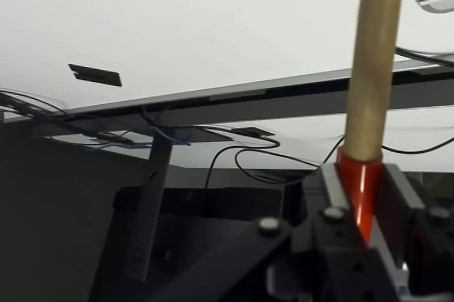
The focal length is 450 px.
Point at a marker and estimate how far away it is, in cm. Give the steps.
Position in the image: (374, 51)
Edges: (350, 78), (391, 83)
Size in pixels = √((391 − 350)² + (83 − 78)²) = 41 px
Physical size ≈ 1.4 cm
Distance = focal length × physical size ÷ size in pixels = 450 × 1.4 ÷ 41 = 15.4 cm
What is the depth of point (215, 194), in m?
1.084
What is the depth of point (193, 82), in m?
0.718
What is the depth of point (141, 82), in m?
0.750
